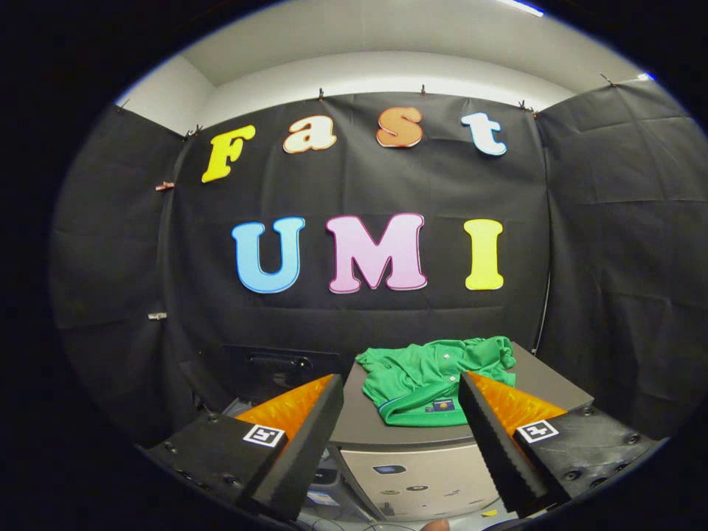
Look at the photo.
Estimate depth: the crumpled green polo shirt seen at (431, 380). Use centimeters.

34.1 cm

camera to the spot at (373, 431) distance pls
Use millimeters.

243 mm

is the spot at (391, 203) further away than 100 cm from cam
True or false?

False

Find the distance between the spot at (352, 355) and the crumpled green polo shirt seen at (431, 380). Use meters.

0.557 m

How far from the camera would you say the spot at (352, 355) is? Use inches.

33.6 in

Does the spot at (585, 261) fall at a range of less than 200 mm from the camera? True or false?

False

